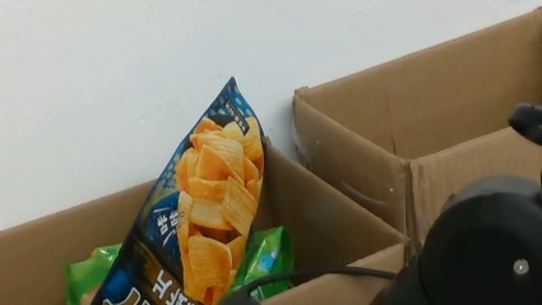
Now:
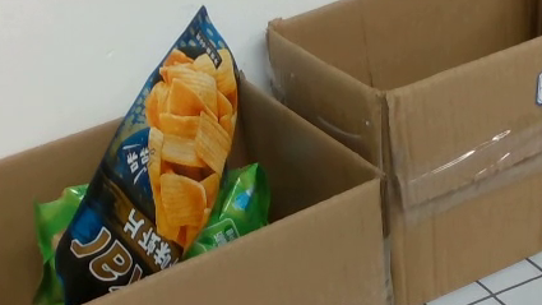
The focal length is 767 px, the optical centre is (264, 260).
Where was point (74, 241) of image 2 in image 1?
[105, 301]
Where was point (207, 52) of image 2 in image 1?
[235, 120]
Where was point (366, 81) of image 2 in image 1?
[389, 147]
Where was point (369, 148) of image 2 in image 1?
[393, 214]
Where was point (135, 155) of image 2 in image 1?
[165, 217]
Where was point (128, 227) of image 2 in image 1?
[156, 288]
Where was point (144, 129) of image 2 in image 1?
[174, 193]
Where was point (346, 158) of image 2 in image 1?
[370, 223]
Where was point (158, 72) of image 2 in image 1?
[189, 138]
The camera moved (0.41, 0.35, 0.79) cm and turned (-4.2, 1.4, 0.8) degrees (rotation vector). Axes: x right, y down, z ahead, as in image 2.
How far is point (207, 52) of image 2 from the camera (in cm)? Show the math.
In image 1: (235, 120)
Lens distortion: small
Without the rotation = (235, 120) rotated by (4.2, -1.4, -0.8) degrees = (213, 61)
Shift in y = 61 − 52 = 9 px, too small to triangulate
Depth by eye ≈ 51.3 cm
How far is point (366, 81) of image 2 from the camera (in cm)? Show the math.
In image 1: (389, 147)
Lens distortion: small
Without the rotation = (389, 147) rotated by (4.2, -1.4, -0.8) degrees = (369, 88)
Shift in y = 88 − 81 = 7 px, too small to triangulate
Depth by eye ≈ 65.8 cm
